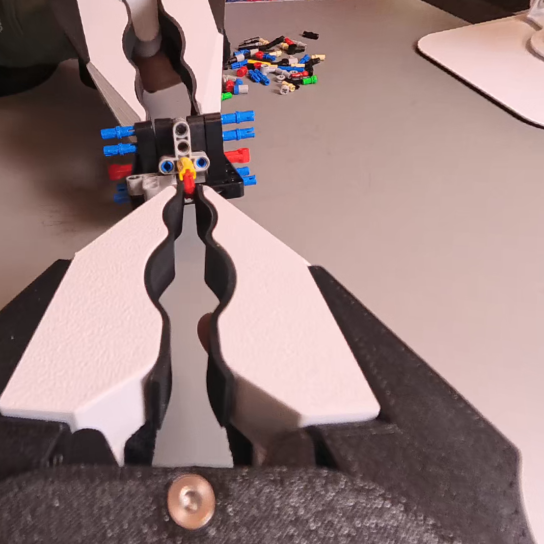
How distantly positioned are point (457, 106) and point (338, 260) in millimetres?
185

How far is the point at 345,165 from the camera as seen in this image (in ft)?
0.909

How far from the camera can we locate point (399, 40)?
39.0cm

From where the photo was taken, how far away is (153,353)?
0.072 m

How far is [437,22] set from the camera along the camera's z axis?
0.415 m

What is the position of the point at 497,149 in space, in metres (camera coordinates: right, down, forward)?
(0.145, -0.084, 0.292)

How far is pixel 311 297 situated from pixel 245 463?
0.342 feet

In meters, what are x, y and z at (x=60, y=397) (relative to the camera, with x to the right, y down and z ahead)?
(-0.035, 0.021, 0.063)

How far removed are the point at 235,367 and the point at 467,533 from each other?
37 mm

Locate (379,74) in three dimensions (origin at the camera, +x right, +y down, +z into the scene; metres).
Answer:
(0.089, -0.174, 0.351)

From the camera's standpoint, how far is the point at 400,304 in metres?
0.216

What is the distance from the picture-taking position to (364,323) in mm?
86

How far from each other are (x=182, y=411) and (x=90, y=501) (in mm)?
130

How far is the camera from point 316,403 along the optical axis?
0.071 metres

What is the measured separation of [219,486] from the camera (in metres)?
0.054

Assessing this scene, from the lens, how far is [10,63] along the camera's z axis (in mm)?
301
